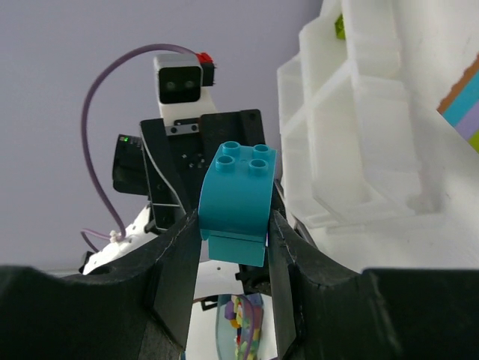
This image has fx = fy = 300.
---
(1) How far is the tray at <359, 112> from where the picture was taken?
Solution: 12.9 inches
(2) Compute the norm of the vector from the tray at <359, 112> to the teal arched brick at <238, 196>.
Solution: 9.7 inches
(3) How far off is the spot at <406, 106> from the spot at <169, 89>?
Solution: 10.9 inches
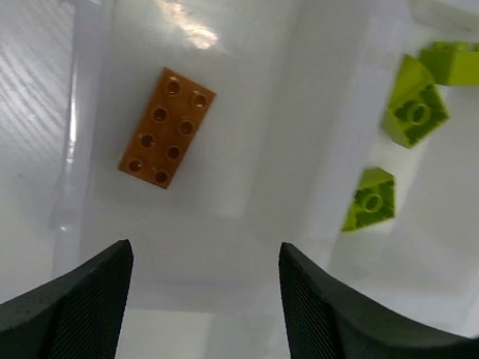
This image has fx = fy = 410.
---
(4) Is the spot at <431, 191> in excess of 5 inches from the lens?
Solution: yep
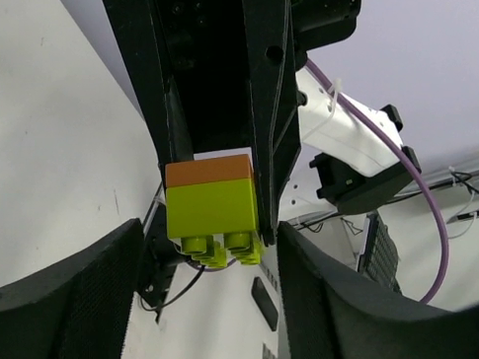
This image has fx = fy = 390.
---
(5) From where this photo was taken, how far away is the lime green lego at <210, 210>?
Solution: 5.6 inches
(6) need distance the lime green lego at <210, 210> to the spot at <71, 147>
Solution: 20.7 inches
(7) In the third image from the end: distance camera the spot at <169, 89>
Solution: 10.9 inches
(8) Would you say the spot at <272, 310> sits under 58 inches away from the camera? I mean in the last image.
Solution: yep
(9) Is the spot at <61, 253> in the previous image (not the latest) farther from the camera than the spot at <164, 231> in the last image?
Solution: nope
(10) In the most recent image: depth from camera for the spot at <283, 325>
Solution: 46.6 inches
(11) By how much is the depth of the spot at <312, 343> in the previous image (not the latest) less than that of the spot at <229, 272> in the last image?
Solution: 34.2 inches
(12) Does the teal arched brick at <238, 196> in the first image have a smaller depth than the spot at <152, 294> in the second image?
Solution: yep
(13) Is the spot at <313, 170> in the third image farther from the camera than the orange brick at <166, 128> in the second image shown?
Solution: yep
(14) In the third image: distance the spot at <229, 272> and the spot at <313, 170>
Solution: 20.4 inches
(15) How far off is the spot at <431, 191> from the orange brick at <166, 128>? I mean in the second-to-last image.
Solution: 7.3 inches
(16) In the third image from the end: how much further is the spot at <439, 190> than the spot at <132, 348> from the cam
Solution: 9.7 inches
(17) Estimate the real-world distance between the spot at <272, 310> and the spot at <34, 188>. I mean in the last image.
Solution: 31.1 inches
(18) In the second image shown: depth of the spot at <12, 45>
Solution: 8.1 inches
